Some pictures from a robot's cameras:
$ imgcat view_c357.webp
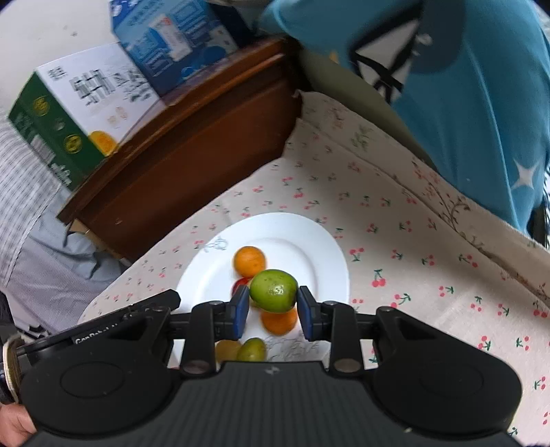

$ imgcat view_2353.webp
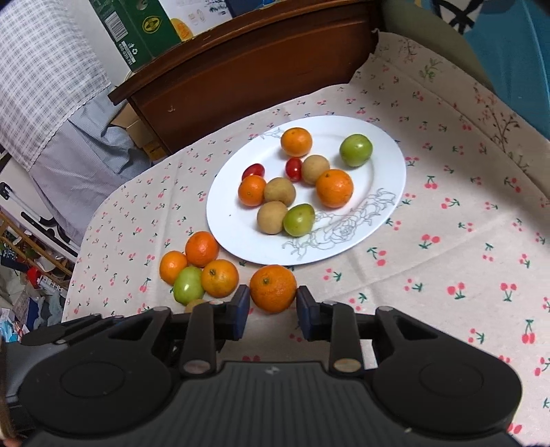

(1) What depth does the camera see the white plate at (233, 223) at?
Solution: 24.3 cm
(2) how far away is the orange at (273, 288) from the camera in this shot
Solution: 14.1 cm
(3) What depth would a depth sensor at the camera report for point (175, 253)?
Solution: 22.8 cm
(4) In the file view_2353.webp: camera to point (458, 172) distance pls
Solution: 19.0 cm
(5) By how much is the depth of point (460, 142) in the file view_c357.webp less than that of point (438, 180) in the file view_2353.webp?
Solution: 8.6 cm
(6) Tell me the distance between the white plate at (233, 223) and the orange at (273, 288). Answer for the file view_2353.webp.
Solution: 11.6 cm
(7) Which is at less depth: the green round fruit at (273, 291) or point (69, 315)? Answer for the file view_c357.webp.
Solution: the green round fruit at (273, 291)
